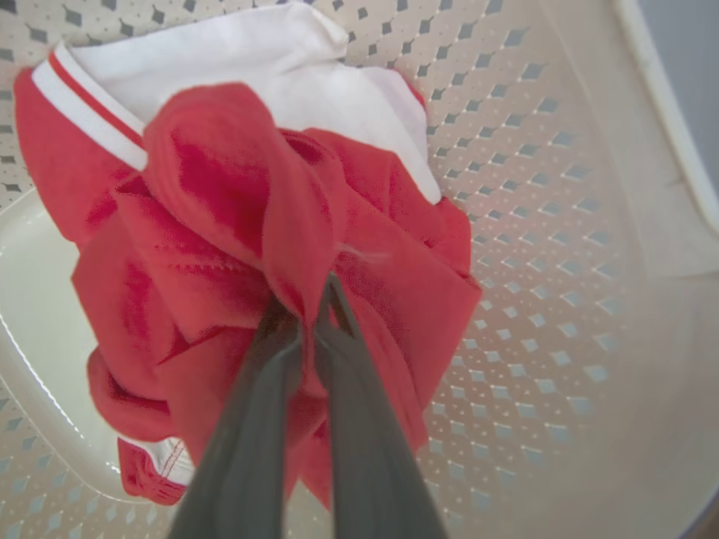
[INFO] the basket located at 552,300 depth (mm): 181
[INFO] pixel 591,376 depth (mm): 156
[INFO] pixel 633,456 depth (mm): 126
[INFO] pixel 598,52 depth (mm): 120
